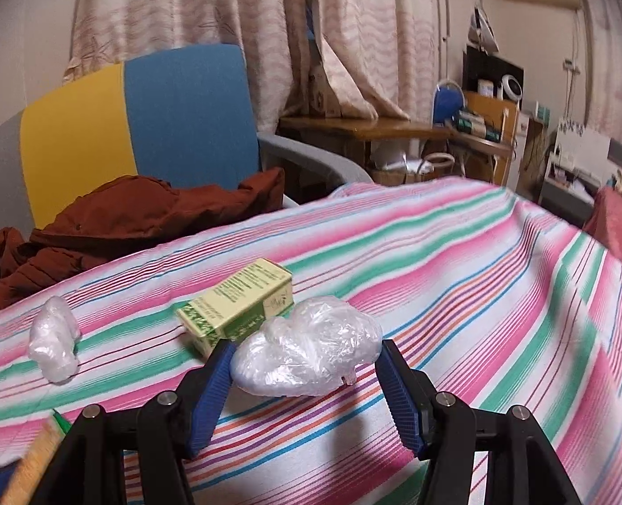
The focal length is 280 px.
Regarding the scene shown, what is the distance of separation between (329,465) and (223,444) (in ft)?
0.177

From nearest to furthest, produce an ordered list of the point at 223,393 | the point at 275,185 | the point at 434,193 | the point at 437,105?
1. the point at 223,393
2. the point at 434,193
3. the point at 275,185
4. the point at 437,105

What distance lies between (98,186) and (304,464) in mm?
816

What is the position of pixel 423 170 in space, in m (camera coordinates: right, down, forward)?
(0.386, -0.284, 0.861)

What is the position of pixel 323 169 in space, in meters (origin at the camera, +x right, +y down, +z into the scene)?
(0.026, -0.168, 0.542)

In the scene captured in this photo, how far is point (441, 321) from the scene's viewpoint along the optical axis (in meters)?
0.176

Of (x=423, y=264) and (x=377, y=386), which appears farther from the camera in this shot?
(x=423, y=264)

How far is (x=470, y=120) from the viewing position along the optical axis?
48.69 inches

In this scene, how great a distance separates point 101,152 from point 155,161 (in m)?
0.172

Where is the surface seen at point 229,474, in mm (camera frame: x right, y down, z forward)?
(-38, 105, 95)

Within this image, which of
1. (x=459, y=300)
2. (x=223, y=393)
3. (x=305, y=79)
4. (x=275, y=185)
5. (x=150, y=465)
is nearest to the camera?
(x=150, y=465)

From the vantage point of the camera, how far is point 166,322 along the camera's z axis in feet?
0.582

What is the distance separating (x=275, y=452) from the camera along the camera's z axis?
0.106m

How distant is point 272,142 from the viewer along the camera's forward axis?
732mm

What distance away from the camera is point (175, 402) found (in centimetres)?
7.2

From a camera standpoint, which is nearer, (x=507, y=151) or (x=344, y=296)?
(x=344, y=296)

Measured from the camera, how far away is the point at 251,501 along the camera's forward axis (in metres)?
0.084

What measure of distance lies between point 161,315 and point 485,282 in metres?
0.271

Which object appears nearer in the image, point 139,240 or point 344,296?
point 344,296

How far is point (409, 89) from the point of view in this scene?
1.131 meters

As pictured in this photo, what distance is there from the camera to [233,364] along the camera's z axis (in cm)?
10.1

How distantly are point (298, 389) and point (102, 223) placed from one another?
374 mm

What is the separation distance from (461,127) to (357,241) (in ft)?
4.687
